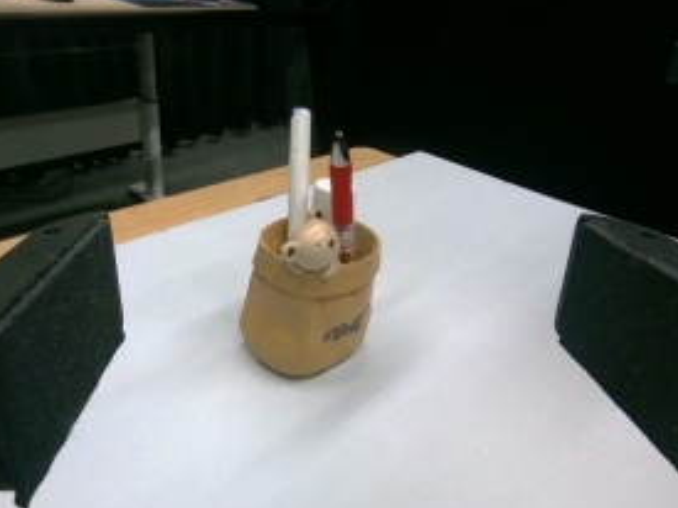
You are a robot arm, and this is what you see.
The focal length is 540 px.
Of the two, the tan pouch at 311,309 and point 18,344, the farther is the tan pouch at 311,309.
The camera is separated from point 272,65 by 282.3 centimeters.
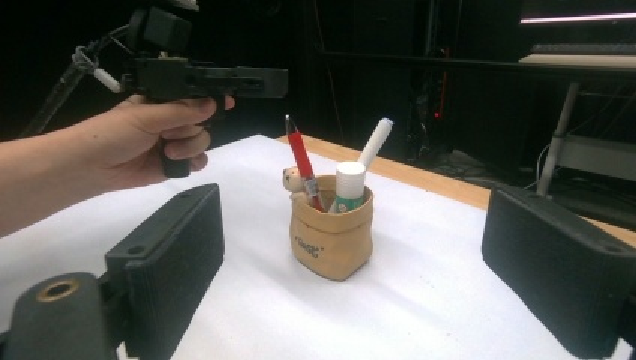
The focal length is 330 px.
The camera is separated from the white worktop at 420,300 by 28.6 centimeters.
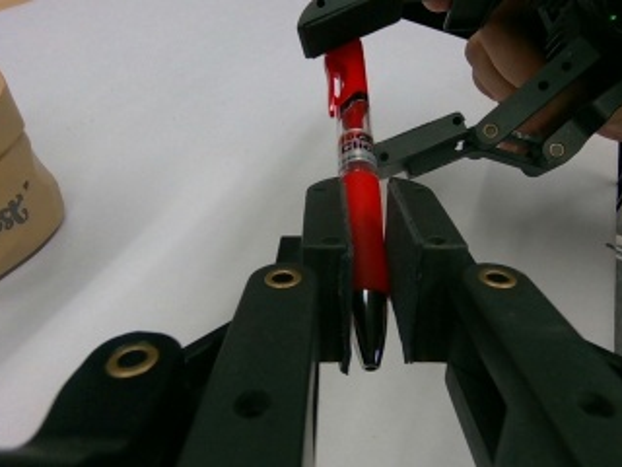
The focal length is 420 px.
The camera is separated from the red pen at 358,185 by 10.6 centimeters.
